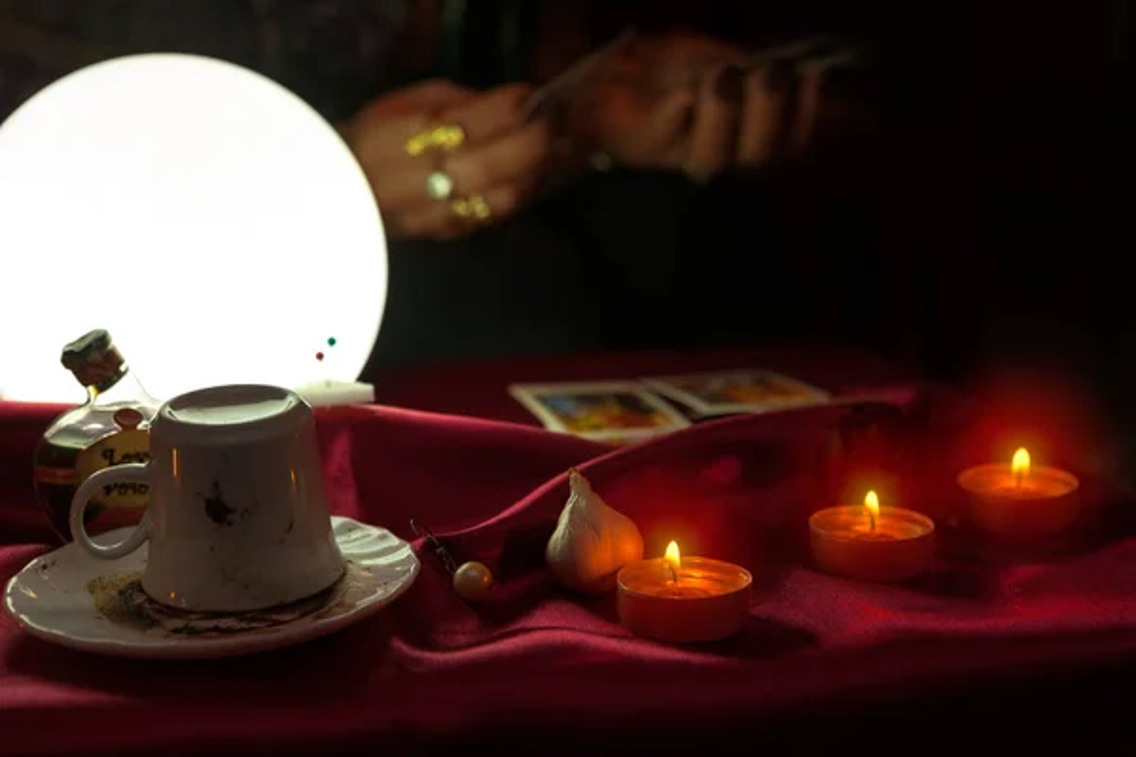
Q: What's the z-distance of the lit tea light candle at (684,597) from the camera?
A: 568 mm.
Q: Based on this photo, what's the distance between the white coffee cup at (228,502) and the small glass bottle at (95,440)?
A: 87 mm.
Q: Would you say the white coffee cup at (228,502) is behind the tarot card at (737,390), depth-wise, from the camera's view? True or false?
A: False.
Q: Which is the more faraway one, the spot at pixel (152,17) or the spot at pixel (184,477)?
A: The spot at pixel (152,17).
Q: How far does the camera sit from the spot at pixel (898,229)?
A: 1091 mm.
